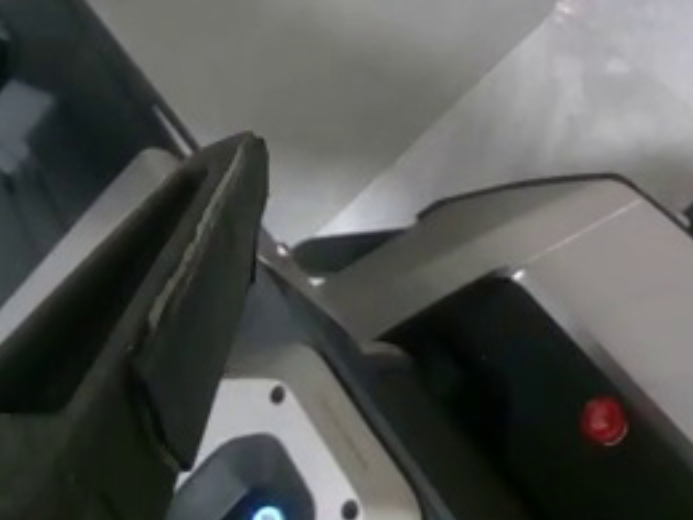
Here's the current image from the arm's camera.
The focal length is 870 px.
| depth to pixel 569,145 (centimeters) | 86.3 |
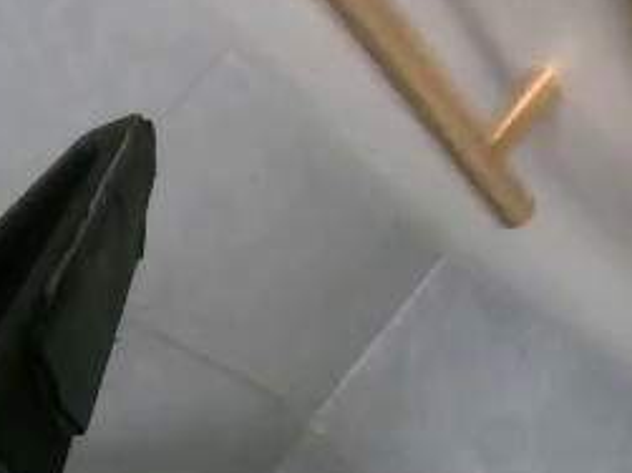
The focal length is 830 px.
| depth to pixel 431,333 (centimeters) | 86.2 |
